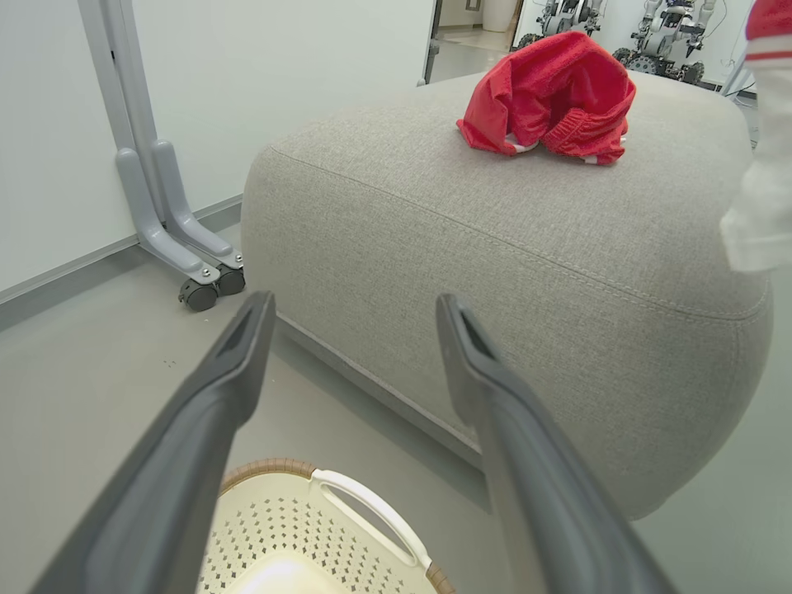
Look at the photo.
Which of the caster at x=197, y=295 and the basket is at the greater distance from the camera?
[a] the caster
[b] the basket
a
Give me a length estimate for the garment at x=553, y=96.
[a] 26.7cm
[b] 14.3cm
b
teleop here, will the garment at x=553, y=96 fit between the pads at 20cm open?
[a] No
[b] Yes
b
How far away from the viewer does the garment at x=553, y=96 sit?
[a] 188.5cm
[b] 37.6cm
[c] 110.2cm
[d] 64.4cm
b
